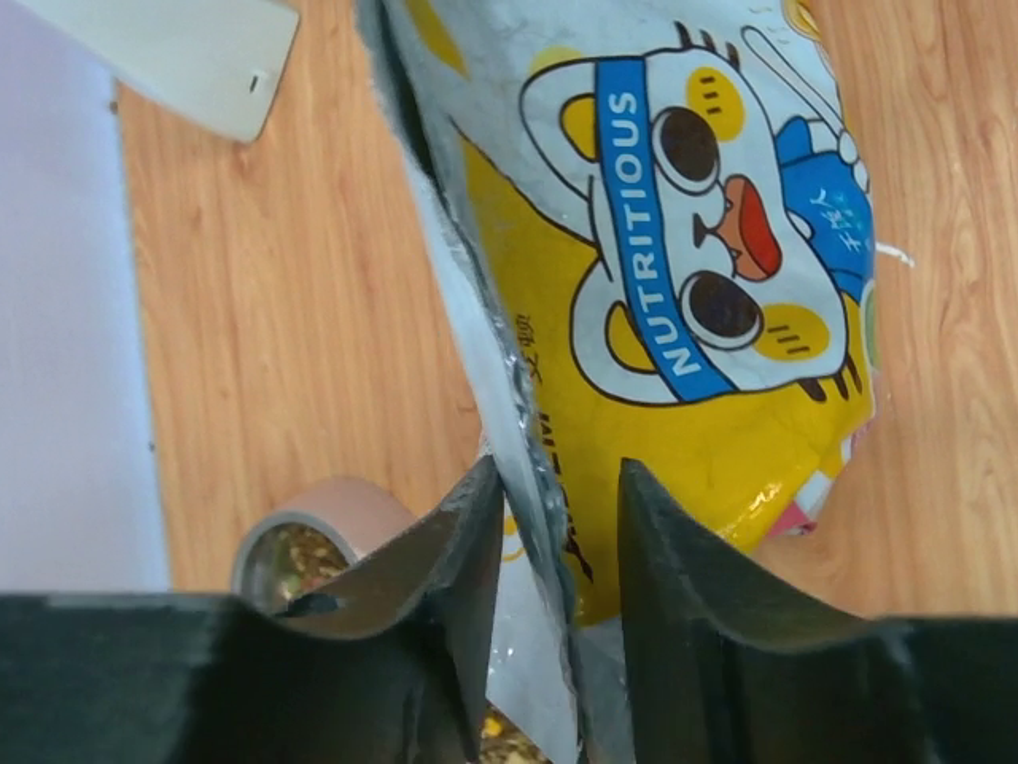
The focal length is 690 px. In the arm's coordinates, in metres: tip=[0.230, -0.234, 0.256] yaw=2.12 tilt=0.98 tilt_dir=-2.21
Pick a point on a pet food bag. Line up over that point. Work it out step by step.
Pet food bag: pixel (622, 131)
Going straight down, the gripper lands at: (586, 463)
Error right in the image ~ -0.004 m
Error up in the image ~ 0.087 m
Image right, in the arm's axes = (cos(yaw), sin(yaw)) = (cos(2.12), sin(2.12)) = (-0.522, 0.853)
Image up, in the arm's axes = (-sin(yaw), cos(yaw)) = (-0.853, -0.522)
Move = error right * image right + error up * image up = -0.004 * (-0.522, 0.853) + 0.087 * (-0.853, -0.522) = (-0.072, -0.049) m
Target = tip + move = (0.230, -0.234) + (-0.072, -0.049) = (0.158, -0.283) m
Distance to move = sqrt((-0.072)**2 + (-0.049)**2) = 0.087 m
Lined up to begin with (within 0.02 m)? 0.087 >= 0.02, so no
